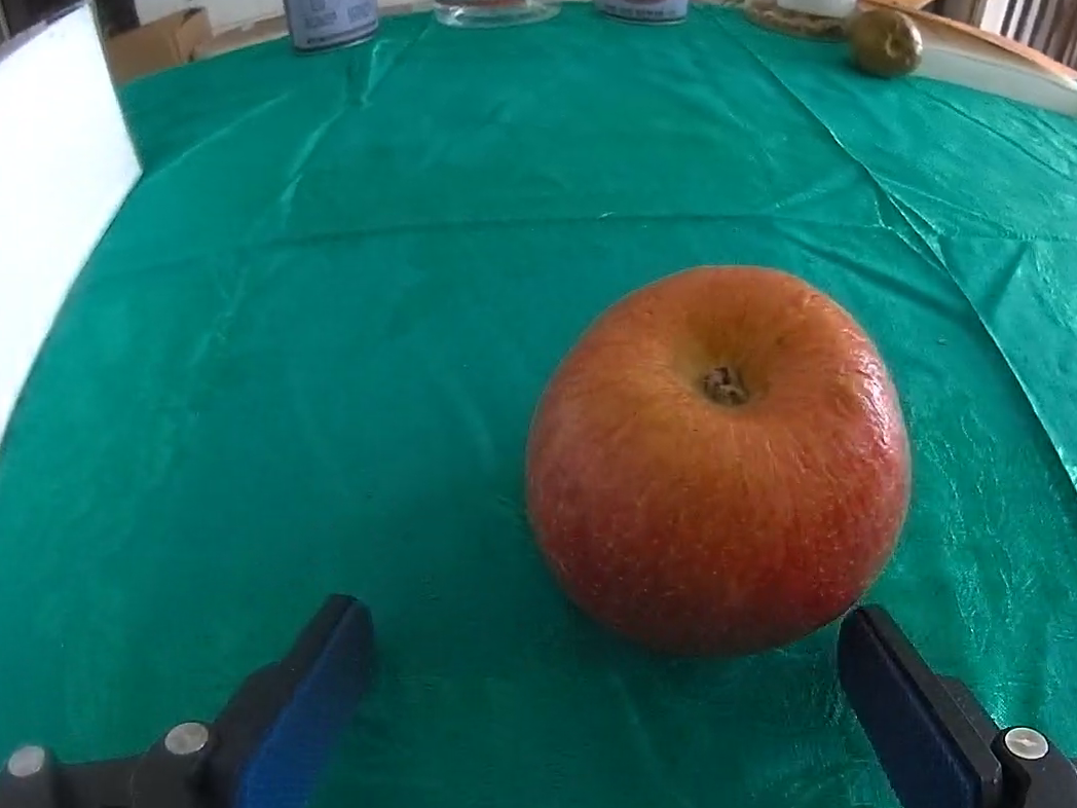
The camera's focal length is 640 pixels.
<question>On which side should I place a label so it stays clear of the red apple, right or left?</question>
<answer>left</answer>
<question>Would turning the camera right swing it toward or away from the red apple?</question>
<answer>toward</answer>
